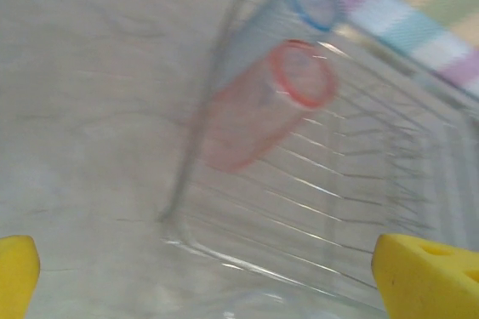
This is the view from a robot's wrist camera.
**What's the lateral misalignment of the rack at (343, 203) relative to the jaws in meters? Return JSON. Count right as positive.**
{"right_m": 0.190}

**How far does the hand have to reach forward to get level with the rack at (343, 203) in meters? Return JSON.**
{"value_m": 0.288}

